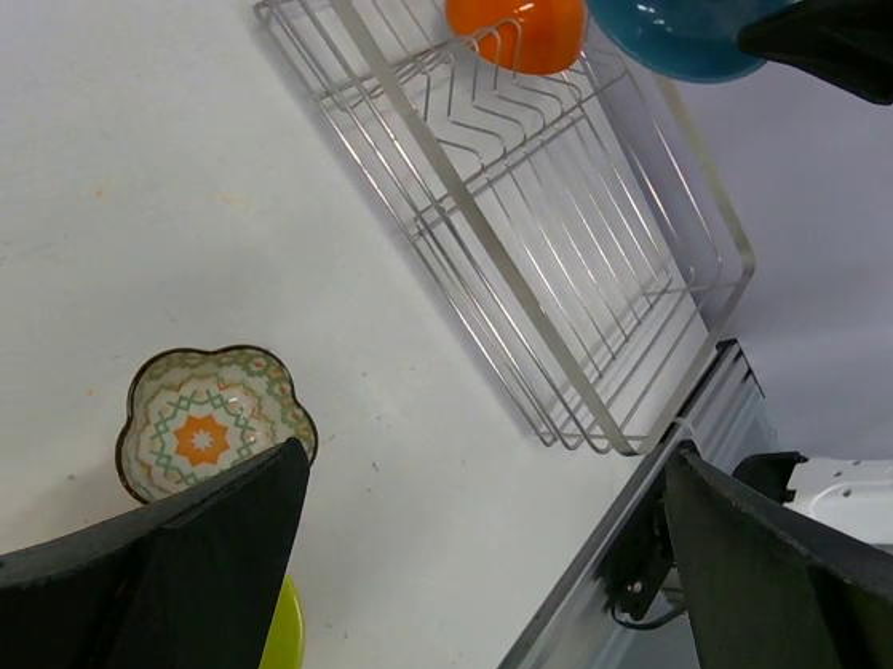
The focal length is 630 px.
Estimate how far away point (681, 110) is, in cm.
60.1
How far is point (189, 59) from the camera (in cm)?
37.6
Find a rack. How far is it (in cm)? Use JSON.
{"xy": [531, 203], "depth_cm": 56.3}
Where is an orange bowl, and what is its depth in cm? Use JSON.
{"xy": [534, 39], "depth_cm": 47.2}
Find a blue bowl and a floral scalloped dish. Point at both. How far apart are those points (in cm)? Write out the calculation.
Blue bowl: pixel (679, 39), depth ≈ 33.0 cm
Floral scalloped dish: pixel (208, 411), depth ≈ 34.8 cm
Offset in the image plane ≈ 32.7 cm
Depth offset = 34.8 − 33.0 = 1.8 cm
Distance = √(offset in the image plane² + depth offset²) = √(32.7² + 1.8²) = 32.7 cm
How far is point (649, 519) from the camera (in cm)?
60.0
